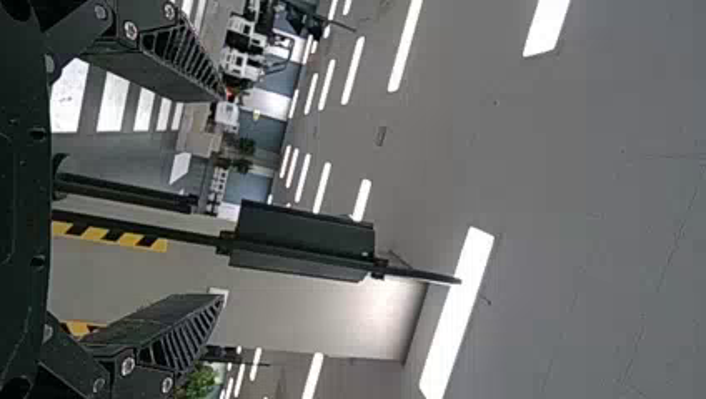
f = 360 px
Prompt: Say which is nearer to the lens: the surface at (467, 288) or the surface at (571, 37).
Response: the surface at (571, 37)

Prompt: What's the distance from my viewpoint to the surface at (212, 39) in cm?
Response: about 626 cm

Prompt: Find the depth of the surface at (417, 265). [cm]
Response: about 304 cm

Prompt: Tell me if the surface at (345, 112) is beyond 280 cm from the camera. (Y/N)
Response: Y

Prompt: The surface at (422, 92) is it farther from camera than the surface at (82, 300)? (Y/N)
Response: Y

